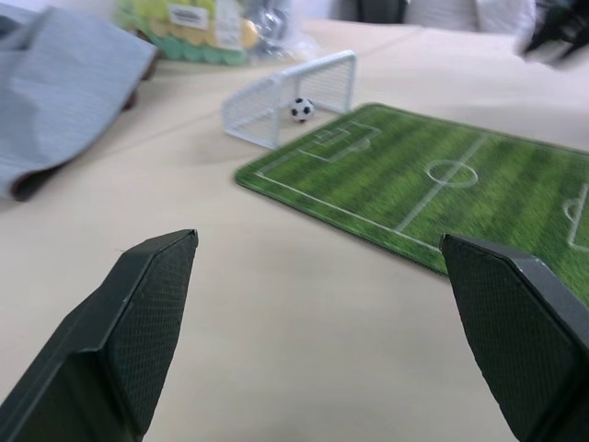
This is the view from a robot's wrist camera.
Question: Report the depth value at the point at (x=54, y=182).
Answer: It's about 23.9 centimetres away.

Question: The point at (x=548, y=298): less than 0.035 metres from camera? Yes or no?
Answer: no

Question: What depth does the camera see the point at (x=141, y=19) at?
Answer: Around 51.3 centimetres.

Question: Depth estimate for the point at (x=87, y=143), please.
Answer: That's 27.8 centimetres.

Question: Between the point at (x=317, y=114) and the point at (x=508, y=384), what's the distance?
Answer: Close to 31.0 centimetres.

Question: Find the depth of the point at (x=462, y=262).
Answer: Approximately 9.2 centimetres.

